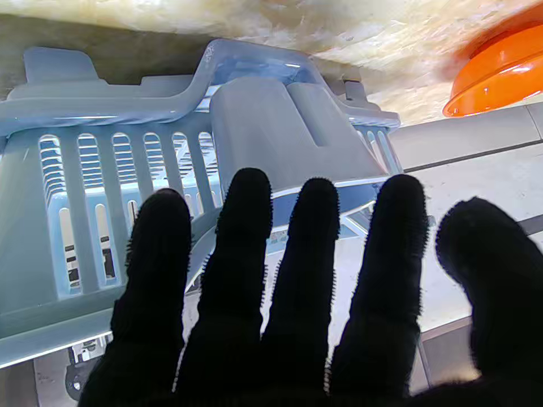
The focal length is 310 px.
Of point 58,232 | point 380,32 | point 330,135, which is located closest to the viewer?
point 58,232

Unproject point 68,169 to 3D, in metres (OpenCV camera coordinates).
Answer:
(-0.128, -0.022, 0.200)

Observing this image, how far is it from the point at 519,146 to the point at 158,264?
36.32 inches

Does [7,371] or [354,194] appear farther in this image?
[7,371]

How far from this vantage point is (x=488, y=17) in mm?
303

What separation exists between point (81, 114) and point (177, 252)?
159mm

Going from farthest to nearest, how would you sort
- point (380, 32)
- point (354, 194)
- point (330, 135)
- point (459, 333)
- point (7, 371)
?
point (459, 333) > point (7, 371) > point (380, 32) > point (354, 194) > point (330, 135)

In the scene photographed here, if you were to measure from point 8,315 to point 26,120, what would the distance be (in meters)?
0.111

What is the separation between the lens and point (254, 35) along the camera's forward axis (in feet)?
0.845

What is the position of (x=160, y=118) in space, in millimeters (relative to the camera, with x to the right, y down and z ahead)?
(-78, -60, 220)

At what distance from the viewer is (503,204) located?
69.5cm

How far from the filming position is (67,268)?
18.2cm

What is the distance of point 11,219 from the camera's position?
17.9 cm

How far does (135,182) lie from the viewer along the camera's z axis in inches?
8.58

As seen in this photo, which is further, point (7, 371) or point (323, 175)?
point (7, 371)

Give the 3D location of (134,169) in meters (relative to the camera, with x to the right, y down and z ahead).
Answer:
(-0.095, -0.023, 0.218)

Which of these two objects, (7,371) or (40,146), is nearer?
(40,146)

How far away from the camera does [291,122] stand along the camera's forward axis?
0.212m

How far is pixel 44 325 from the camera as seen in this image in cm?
16.6

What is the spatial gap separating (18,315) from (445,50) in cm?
45.1

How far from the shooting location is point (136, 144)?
0.221 m

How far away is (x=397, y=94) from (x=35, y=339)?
492 mm

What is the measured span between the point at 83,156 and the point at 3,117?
0.045 meters
